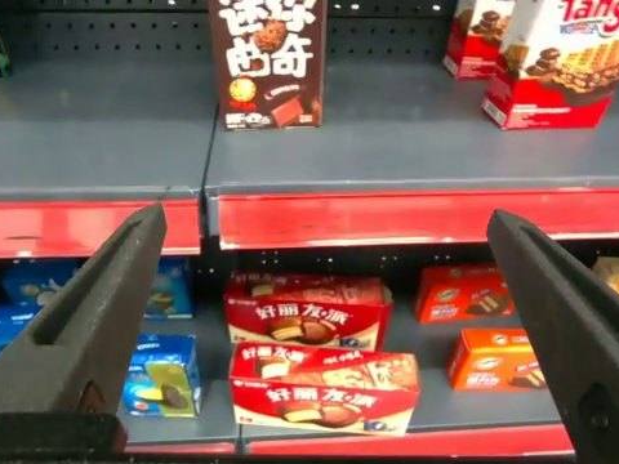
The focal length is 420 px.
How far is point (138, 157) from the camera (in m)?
0.328
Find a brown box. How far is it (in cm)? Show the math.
Position in the image: (270, 58)
Edges: (217, 65), (323, 65)
Apparent size = 323 - 217 = 106 px
Physical size: about 8.4 cm
Distance = focal length * physical size / apparent size = 420 * 8.4 / 106 = 33.3 cm
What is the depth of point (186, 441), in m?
0.548
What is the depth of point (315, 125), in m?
0.371
